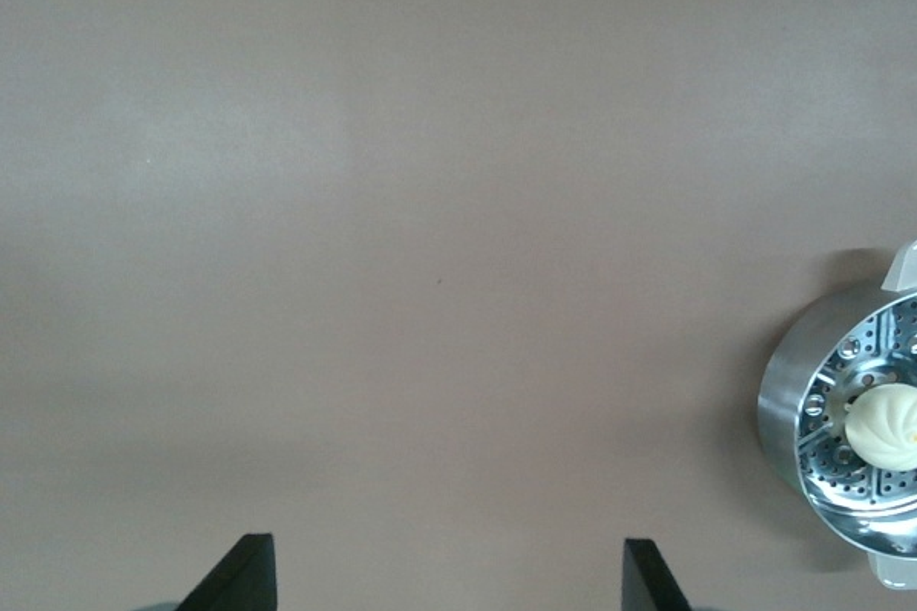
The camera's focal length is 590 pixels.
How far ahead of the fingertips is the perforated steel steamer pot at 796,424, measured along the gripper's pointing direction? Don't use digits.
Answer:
three hundred fourteen millimetres
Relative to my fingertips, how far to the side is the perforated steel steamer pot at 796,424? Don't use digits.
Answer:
two hundred sixty-three millimetres right
